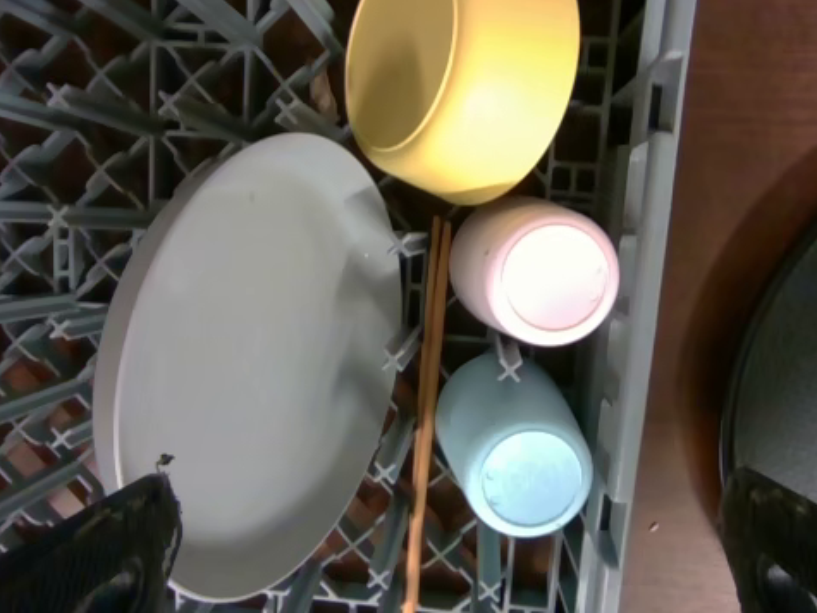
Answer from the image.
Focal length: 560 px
Looking at this photo, what's the depth of the pink cup at 539,278? 23.0 cm.
Looking at this photo, what's the depth of the pale plate at 248,355? 23.3 cm.
Looking at this photo, what's the depth of the light-blue cup at 513,450? 23.9 cm.
Looking at this photo, what's the depth of the yellow bowl at 461,80? 20.6 cm.
In this image, is the light-blue cup at 513,450 narrower than 8 cm? (Y/N) Y.
What is the length of the light-blue cup at 513,450 at its widest or tallest, whichever is longer? 9.0 cm.
